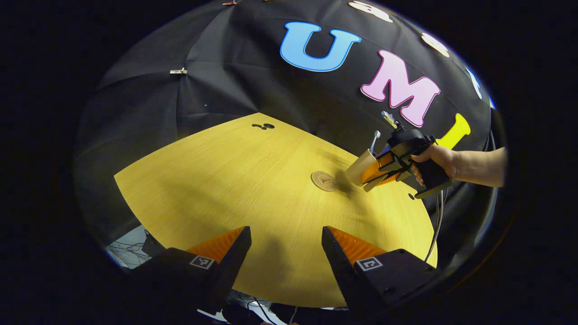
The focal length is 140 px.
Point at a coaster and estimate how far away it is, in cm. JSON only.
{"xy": [324, 180], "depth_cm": 42.6}
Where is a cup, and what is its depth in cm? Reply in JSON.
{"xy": [360, 168], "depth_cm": 35.2}
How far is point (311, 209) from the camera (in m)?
0.310
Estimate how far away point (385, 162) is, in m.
0.285
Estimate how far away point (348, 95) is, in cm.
51.3
